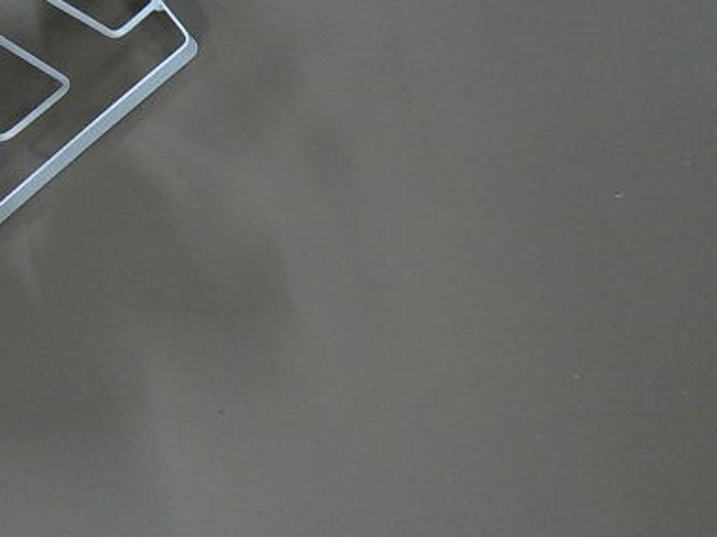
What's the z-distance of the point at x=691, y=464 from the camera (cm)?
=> 37.1 cm.
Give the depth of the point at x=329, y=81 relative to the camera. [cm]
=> 40.2 cm.
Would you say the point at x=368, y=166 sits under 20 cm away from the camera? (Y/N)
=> N.
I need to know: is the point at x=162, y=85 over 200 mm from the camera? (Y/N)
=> Y.
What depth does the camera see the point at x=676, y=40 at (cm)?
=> 38.5 cm.
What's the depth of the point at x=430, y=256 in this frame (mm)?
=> 390 mm.
